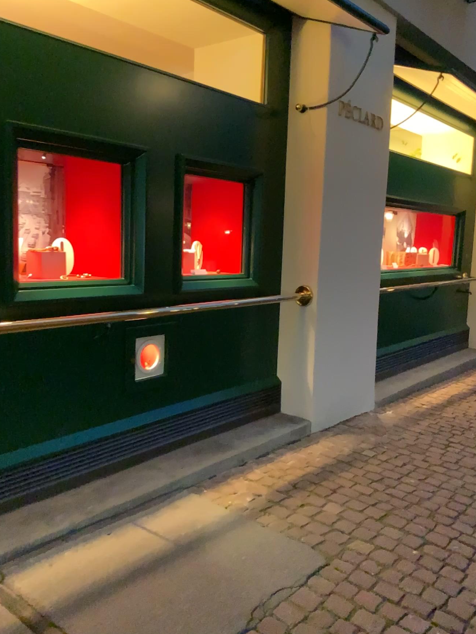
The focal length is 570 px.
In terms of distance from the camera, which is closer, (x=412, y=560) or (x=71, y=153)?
(x=412, y=560)

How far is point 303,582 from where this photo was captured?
2302 mm

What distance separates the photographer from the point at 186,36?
3847mm

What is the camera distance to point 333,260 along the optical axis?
4170 mm

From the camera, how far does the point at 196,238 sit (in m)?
4.09

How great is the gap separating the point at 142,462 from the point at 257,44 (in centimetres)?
284

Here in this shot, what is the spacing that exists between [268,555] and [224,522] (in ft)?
1.05

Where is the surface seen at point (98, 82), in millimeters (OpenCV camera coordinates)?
(-680, -1144, 2776)

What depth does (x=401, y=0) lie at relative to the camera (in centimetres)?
457

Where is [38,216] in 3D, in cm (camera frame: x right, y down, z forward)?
(-112, -56, 320)

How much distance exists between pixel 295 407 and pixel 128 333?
1.59 meters

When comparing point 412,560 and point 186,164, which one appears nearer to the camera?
point 412,560

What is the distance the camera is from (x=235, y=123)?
3.62 m

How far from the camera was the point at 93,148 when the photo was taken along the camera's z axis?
2.81 metres

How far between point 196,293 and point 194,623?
1.96 meters

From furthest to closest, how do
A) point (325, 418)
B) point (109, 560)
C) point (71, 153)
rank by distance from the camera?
point (325, 418) > point (71, 153) > point (109, 560)

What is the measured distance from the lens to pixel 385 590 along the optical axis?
2.31 m

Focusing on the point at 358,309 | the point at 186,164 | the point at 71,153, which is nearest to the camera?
the point at 71,153

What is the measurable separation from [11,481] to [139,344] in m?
0.95

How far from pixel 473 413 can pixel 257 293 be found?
2.24 metres

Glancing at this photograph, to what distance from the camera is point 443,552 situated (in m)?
2.63

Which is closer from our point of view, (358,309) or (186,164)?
(186,164)

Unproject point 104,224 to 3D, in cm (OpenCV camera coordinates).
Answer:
(-76, -53, 326)
